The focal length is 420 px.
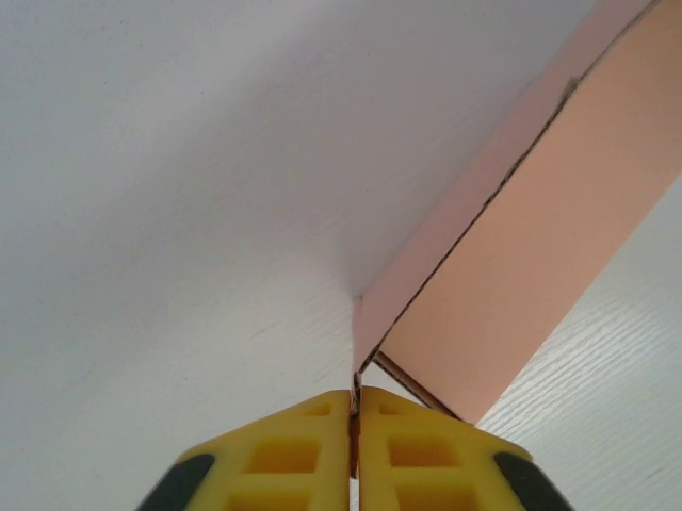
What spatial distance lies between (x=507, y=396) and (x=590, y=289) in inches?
2.77

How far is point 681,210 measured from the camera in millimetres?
215

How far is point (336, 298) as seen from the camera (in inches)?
8.52

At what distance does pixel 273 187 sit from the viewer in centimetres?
21.8

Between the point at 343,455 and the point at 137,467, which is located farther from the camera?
the point at 137,467

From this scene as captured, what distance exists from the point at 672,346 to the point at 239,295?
0.23 meters

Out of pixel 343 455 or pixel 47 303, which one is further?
pixel 47 303

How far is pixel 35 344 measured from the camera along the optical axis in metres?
0.22

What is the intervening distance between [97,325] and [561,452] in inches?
9.82

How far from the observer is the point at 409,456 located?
72 mm

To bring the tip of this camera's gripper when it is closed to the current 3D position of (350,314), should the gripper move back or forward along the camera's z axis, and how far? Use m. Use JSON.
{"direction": "forward", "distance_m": 0.123}

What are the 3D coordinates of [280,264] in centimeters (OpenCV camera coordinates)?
(-3.0, 0.5, 21.7)

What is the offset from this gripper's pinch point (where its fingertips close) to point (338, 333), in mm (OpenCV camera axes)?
(-2, 6, 123)

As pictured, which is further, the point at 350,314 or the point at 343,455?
the point at 350,314

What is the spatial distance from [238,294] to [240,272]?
0.46 inches

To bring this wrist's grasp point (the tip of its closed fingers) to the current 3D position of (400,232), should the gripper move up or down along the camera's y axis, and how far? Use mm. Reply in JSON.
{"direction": "up", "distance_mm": 46}

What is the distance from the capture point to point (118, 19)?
221mm

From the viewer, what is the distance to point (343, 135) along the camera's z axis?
21.9 cm

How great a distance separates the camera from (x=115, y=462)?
0.22 meters

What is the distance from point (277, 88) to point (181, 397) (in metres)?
0.17

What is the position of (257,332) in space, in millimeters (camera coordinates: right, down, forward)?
(-42, 40, 216)

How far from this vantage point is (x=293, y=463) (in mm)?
73

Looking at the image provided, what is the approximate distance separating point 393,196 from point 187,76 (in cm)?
12.7

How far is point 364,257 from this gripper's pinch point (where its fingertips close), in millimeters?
129

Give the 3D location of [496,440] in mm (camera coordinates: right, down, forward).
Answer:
(26, 30, 68)
